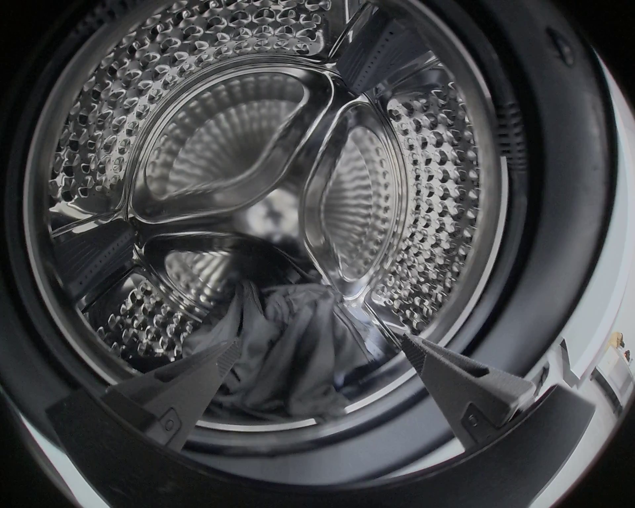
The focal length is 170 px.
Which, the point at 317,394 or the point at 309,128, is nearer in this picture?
the point at 317,394

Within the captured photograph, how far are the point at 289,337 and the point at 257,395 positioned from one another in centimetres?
6.9

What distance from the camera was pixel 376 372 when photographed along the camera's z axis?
155mm

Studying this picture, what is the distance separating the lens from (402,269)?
0.28 metres

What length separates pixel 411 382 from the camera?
0.398 ft

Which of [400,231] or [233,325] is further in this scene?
[400,231]

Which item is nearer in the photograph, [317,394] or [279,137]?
[317,394]

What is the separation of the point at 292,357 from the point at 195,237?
0.23 meters

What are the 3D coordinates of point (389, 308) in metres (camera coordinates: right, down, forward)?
(0.132, 0.101, 0.292)

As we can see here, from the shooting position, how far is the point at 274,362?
0.496ft

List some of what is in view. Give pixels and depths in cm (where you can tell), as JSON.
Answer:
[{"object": "steel drum", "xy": [219, 146]}, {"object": "crumpled clothes", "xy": [290, 358], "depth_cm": 15.2}]

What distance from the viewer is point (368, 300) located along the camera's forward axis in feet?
1.13

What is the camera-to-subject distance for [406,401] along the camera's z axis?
0.11m

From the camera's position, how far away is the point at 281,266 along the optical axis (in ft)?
0.92

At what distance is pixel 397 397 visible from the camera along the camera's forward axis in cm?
11.9

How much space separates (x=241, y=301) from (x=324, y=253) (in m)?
0.17

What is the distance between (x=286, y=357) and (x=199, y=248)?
0.720 ft

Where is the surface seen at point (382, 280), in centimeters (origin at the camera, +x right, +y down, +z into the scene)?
(13.0, 5.4, 32.8)
